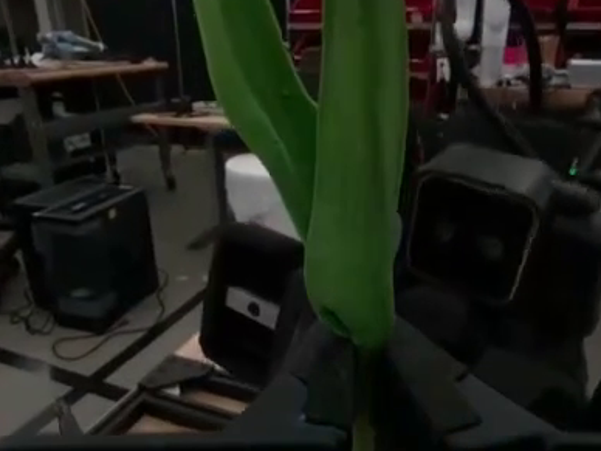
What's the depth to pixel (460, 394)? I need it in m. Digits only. 0.07
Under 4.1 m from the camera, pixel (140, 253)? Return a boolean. true
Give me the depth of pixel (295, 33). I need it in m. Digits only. 3.50
